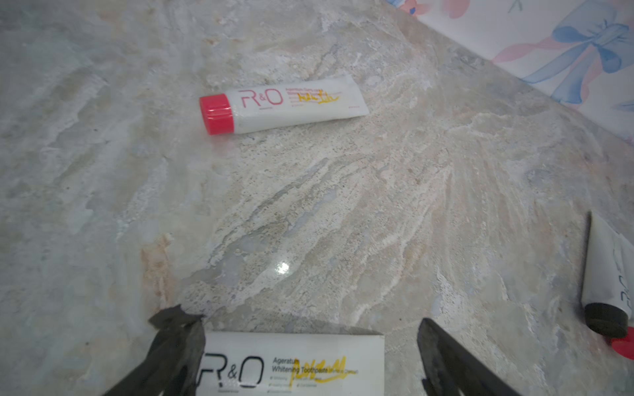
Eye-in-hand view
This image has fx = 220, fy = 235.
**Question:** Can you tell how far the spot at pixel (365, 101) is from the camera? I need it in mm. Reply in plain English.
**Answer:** The spot at pixel (365, 101) lies at roughly 250 mm from the camera.

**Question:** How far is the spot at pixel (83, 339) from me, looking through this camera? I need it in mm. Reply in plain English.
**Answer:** The spot at pixel (83, 339) has a depth from the camera of 133 mm.

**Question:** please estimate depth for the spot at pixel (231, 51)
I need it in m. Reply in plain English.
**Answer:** Measured from the camera, the spot at pixel (231, 51) is 0.22 m away.

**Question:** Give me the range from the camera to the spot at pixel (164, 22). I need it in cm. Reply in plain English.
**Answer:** The camera is separated from the spot at pixel (164, 22) by 21 cm.

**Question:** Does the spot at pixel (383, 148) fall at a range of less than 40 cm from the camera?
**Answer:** Yes.

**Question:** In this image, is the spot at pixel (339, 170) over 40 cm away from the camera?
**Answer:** No.

